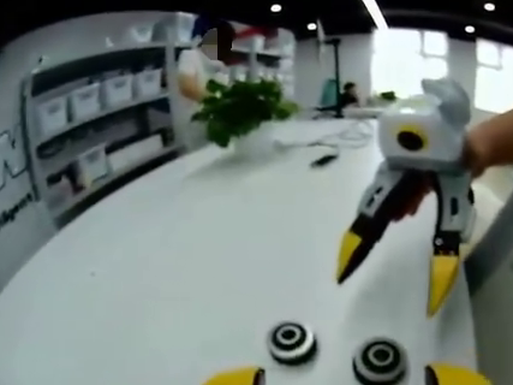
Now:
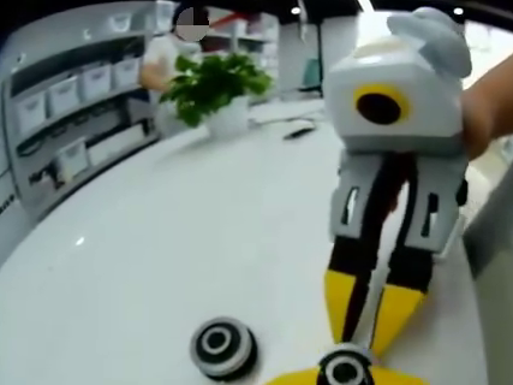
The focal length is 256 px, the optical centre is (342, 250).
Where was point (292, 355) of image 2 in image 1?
[342, 346]
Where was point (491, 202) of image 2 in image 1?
[490, 233]
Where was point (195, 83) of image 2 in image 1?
[224, 105]
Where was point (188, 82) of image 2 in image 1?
[217, 103]
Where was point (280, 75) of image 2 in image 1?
[296, 90]
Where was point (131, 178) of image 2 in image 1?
[163, 192]
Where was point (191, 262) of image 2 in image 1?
[248, 276]
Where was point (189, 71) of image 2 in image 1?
[218, 93]
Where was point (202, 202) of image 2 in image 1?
[246, 223]
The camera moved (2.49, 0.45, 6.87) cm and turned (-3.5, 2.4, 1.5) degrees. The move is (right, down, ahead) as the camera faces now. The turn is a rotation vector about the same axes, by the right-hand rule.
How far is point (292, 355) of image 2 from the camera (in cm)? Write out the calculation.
In image 1: (342, 346)
Lens distortion: too large to triangulate
Depth ≈ 15.1 cm
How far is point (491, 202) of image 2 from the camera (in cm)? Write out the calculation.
In image 1: (490, 233)
Lens distortion: too large to triangulate
Depth ≈ 22.6 cm
